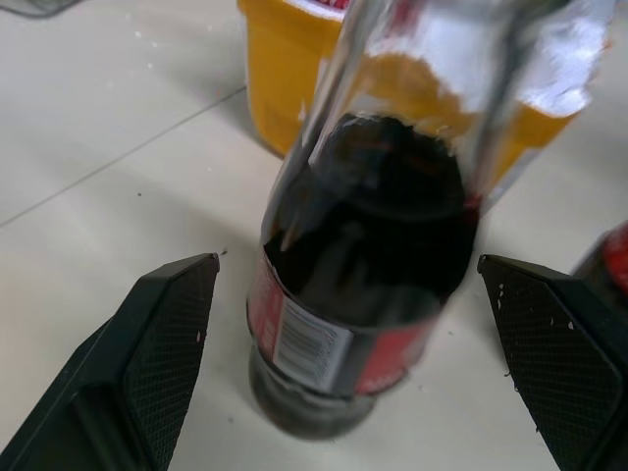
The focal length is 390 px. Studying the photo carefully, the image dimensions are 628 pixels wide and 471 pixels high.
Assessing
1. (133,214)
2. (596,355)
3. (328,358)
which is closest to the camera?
(596,355)

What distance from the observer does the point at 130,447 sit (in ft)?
0.202

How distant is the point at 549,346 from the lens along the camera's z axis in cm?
7.3

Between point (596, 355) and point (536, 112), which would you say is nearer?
point (596, 355)

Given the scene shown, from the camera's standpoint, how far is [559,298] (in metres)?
0.071

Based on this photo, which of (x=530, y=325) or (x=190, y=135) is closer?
(x=530, y=325)

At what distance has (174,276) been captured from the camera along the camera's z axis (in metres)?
0.077

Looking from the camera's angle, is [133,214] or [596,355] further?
[133,214]

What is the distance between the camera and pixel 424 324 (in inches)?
3.72

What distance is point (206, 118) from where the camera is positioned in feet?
0.905

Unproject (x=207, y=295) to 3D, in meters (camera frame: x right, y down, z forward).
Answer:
(-0.026, 0.014, 0.095)

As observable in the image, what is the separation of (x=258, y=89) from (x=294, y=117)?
28 millimetres

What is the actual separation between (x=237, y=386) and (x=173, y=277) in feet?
0.333

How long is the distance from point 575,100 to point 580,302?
13.2 centimetres

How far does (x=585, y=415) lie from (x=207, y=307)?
3.09 inches

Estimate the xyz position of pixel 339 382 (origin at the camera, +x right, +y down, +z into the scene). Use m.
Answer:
(0.006, 0.039, 0.103)

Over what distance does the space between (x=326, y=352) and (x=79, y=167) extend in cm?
20.9

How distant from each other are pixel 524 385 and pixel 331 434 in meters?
0.094

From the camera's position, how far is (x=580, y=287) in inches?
2.86

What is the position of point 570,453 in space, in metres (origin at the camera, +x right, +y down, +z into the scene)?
(0.044, 0.038, 0.066)

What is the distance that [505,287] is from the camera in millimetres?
89

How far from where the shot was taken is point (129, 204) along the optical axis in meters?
0.218

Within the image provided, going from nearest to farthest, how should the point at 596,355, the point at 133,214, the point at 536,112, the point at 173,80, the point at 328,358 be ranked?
1. the point at 596,355
2. the point at 328,358
3. the point at 536,112
4. the point at 133,214
5. the point at 173,80
